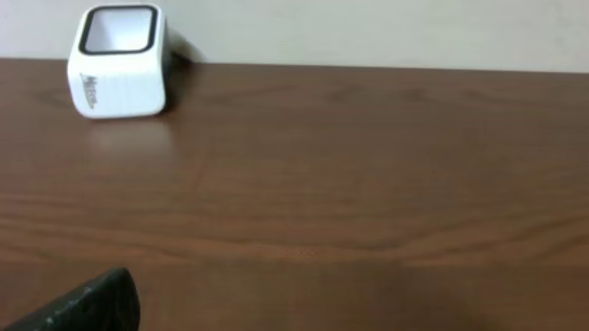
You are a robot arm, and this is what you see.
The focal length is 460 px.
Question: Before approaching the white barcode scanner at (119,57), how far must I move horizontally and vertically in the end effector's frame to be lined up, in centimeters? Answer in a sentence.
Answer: To line the gripper up with the white barcode scanner at (119,57) in its own frame, it should move 24 cm left and 5 cm down.

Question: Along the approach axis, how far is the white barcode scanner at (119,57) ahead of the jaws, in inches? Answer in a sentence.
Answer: The forward offset of the white barcode scanner at (119,57) from the gripper's fingertips along the gripper's axis is 15 in.

